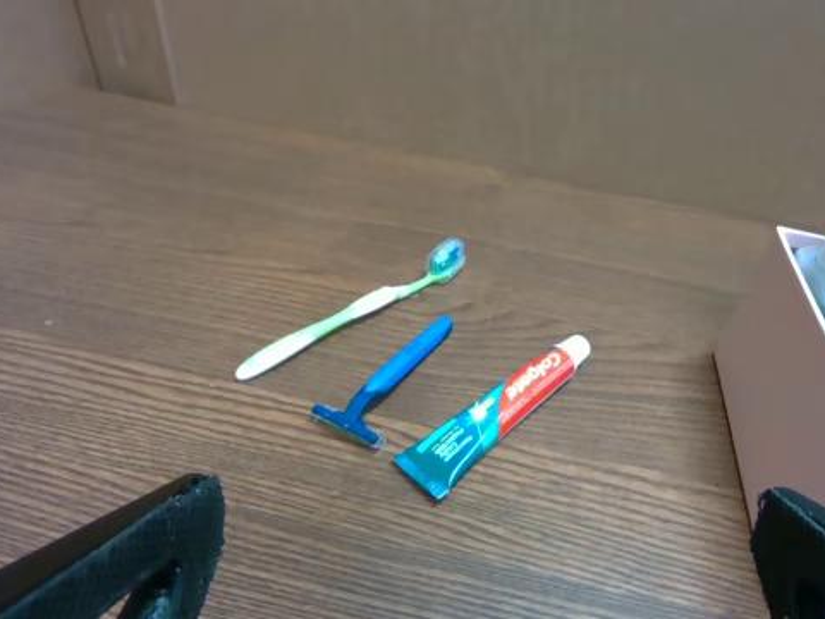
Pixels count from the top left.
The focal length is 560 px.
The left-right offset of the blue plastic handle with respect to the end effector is 4.3 centimeters left.
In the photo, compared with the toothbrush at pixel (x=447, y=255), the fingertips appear lower.
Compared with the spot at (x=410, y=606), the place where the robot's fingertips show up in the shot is higher.
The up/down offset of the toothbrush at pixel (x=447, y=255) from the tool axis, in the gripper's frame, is 7.3 centimeters down.
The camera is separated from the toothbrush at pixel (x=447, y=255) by 41.6 centimeters.
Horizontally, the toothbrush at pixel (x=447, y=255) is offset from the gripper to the left.
